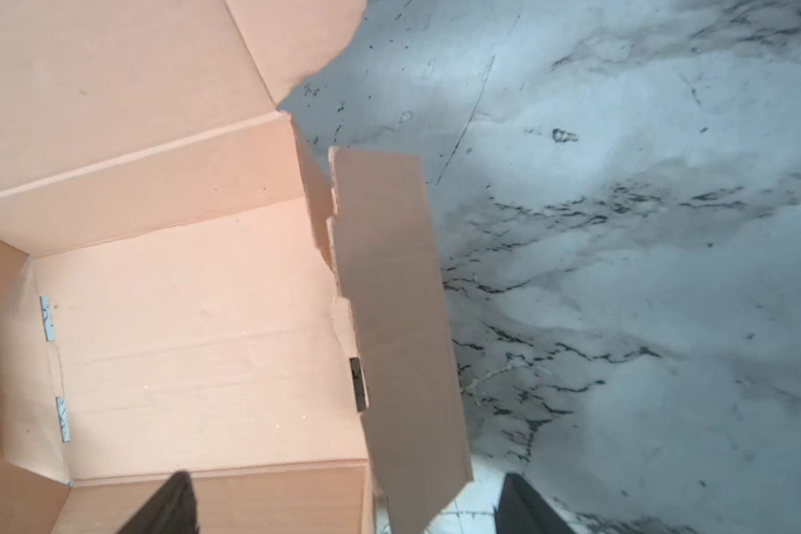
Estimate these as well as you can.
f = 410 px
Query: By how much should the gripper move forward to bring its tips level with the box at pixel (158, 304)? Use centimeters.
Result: 9.9 cm
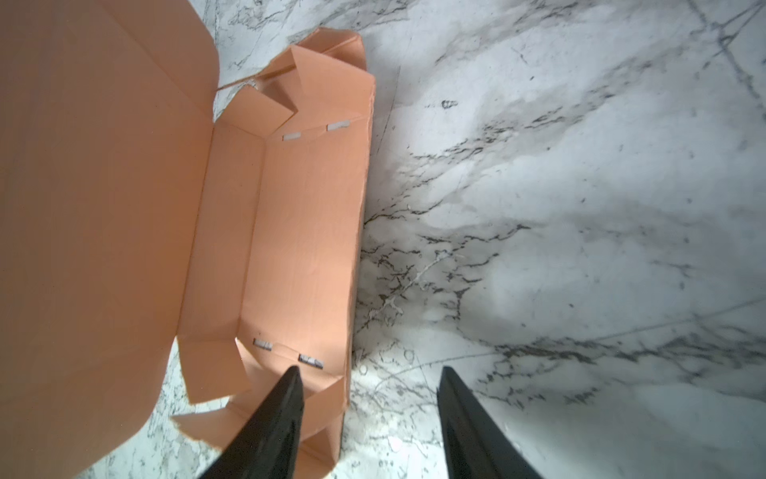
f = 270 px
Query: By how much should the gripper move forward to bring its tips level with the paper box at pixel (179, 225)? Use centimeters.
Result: 8.4 cm
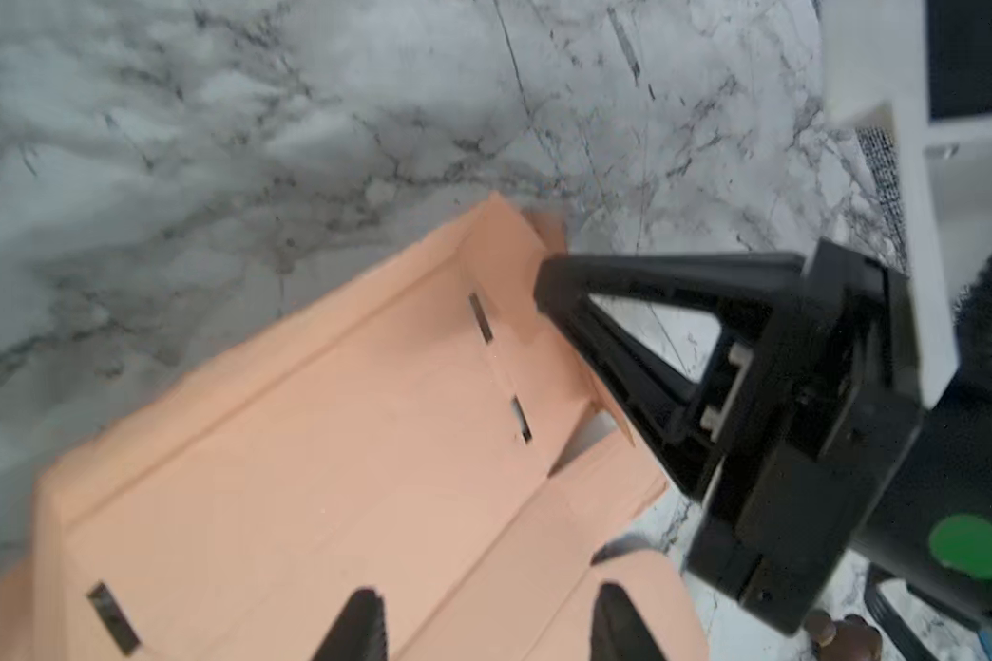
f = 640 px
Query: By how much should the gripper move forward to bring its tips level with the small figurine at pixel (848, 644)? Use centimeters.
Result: 15.2 cm
